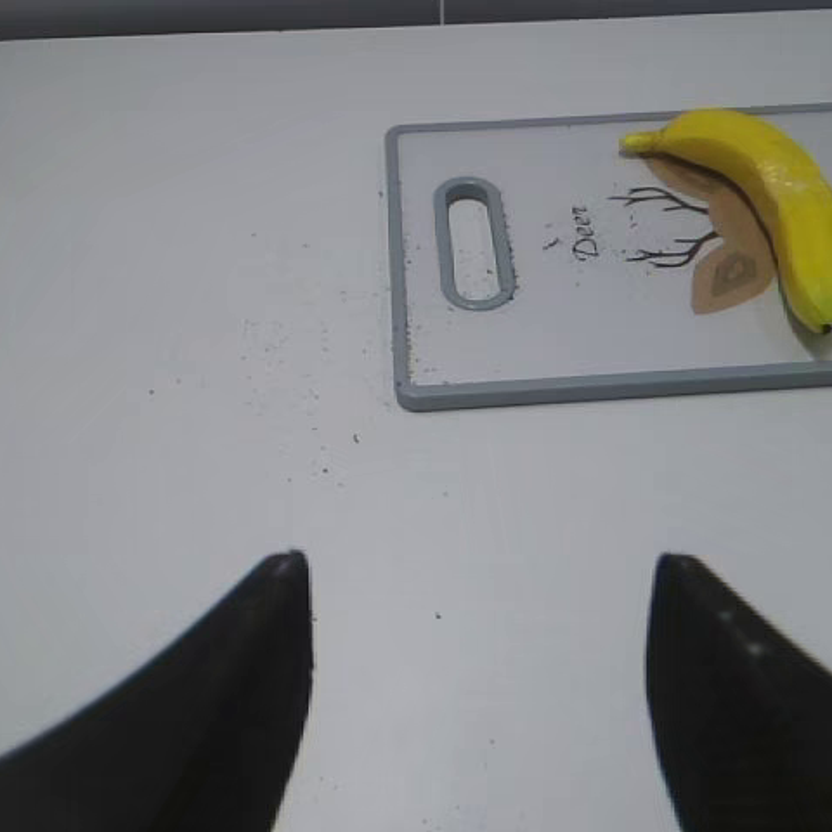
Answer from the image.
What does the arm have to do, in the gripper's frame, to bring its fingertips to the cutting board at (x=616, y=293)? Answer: right by 3.0 inches; down by 1.5 inches; forward by 13.5 inches
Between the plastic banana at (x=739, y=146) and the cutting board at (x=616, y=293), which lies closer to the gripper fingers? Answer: the cutting board
